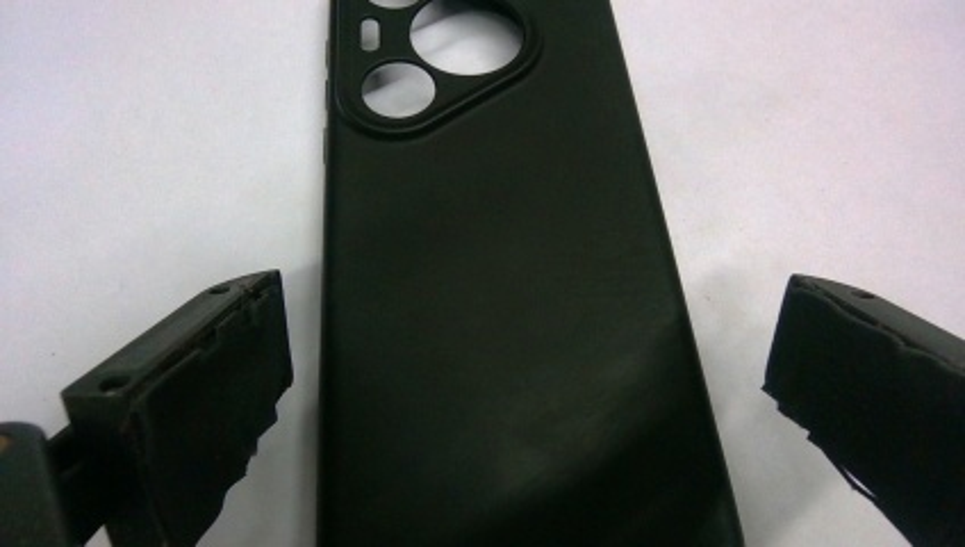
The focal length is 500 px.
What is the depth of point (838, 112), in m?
0.139
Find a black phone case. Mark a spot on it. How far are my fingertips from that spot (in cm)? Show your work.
Where the fingertips would meet: at (524, 306), depth ≈ 11.4 cm
Black phone case: at (520, 431), depth ≈ 9.3 cm
Forward = object depth - fingertip depth = 9.3 - 11.4 = -2.1 cm
Right of the fingertips ≈ -0.2 cm
Down from the fingertips ≈ 2.2 cm
Straight-line distance = √(forward² + right² + down²) = √((-2.1)² + (-0.2)² + 2.2²) = 3.0 cm
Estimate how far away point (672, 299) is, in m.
0.105
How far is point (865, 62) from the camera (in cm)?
14.7
